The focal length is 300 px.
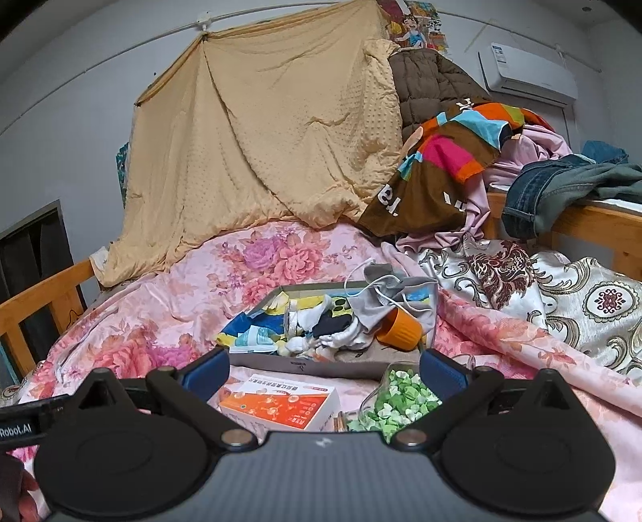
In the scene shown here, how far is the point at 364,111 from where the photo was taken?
2.740 feet

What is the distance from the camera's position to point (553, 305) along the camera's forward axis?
1.010 feet

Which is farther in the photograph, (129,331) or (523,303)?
(129,331)

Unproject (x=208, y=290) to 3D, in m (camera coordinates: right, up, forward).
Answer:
(-0.300, -0.030, 0.728)

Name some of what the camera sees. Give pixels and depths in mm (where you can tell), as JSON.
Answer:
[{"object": "orange-and-white carton", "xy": [280, 407], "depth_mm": 299}, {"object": "orange cup", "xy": [399, 331], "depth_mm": 328}, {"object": "wooden rail", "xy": [593, 224]}, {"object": "shallow grey box", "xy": [321, 366], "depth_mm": 374}, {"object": "white cord", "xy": [399, 306]}]

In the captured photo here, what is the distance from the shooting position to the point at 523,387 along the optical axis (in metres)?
0.076

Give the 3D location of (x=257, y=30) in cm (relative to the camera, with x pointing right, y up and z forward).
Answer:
(-31.5, 117.2, 101.6)

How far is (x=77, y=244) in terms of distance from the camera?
1198mm

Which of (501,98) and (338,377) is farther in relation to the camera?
(501,98)

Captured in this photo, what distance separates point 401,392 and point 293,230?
661 mm

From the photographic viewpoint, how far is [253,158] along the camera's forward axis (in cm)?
98.9

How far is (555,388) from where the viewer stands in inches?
2.63

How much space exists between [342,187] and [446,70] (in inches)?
24.41

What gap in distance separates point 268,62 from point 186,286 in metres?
1.035

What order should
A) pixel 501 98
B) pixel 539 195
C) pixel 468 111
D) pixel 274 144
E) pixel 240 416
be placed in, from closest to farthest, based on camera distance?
1. pixel 240 416
2. pixel 539 195
3. pixel 468 111
4. pixel 274 144
5. pixel 501 98

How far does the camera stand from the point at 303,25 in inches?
40.65

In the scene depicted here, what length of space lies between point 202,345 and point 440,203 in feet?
1.831

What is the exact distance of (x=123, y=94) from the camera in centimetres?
102.2
